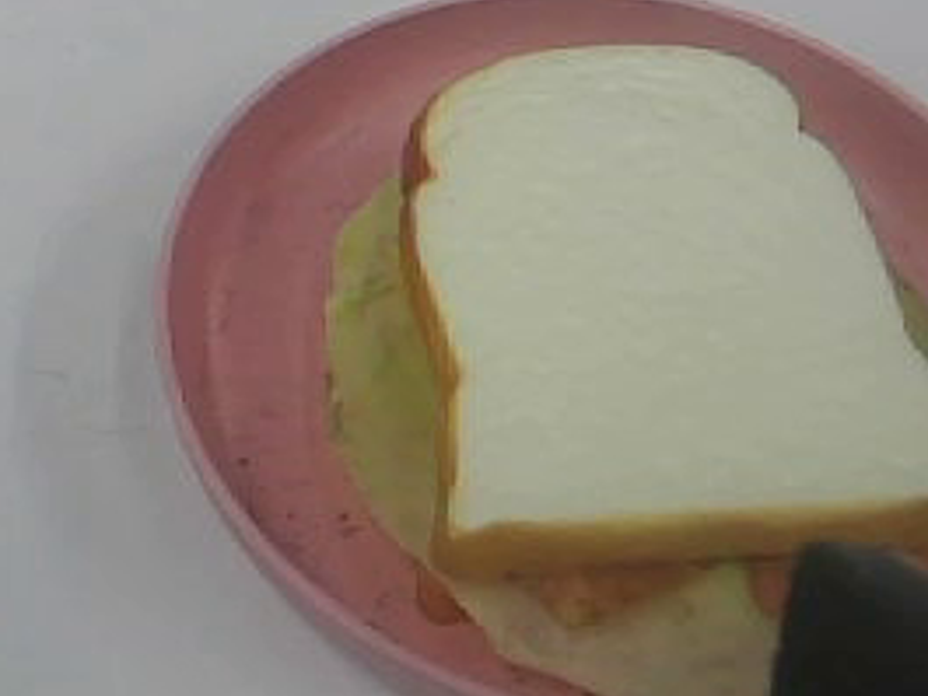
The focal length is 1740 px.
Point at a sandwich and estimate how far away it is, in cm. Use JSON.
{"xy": [635, 361], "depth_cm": 36.4}
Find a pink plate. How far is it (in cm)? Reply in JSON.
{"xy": [309, 148], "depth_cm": 45.3}
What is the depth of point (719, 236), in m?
0.39
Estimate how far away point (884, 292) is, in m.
0.38
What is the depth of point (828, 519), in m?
0.34
